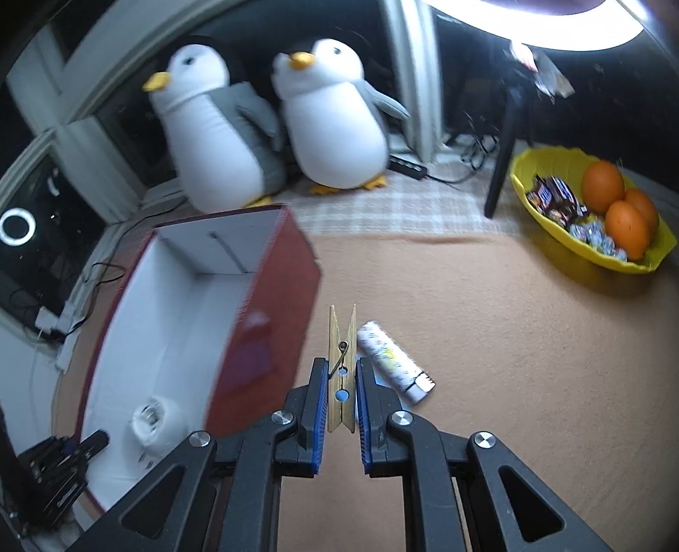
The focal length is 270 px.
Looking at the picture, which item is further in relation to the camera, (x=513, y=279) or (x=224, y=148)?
(x=224, y=148)

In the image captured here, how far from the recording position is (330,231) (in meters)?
0.328

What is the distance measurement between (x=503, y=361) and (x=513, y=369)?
0.013 meters

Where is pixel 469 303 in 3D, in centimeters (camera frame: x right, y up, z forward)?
(12.3, -2.4, 23.4)

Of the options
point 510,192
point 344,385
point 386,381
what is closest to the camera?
point 344,385

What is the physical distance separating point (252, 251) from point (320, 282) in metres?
0.080

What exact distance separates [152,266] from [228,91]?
9.53 inches

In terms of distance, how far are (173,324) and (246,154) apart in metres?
0.245

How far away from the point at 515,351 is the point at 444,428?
0.307ft

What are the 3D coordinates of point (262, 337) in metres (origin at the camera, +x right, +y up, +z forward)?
(-0.053, -0.042, 0.177)

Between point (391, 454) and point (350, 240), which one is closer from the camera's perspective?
point (391, 454)

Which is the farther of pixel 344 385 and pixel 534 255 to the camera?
pixel 534 255

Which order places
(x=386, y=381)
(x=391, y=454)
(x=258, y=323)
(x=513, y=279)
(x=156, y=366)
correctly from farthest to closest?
(x=156, y=366)
(x=513, y=279)
(x=386, y=381)
(x=258, y=323)
(x=391, y=454)

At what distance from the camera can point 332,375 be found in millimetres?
111

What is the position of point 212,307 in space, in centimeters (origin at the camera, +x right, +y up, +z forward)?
(-15.4, -3.6, 30.1)

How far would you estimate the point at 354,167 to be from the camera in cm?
31.8

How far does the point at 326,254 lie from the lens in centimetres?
30.6

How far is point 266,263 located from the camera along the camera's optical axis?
18.1 centimetres

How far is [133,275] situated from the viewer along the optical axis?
235 mm

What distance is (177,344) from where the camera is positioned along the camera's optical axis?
0.930ft

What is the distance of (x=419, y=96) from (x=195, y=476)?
39.5 centimetres

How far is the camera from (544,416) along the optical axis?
156mm

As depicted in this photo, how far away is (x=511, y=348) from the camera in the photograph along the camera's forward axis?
7.84 inches
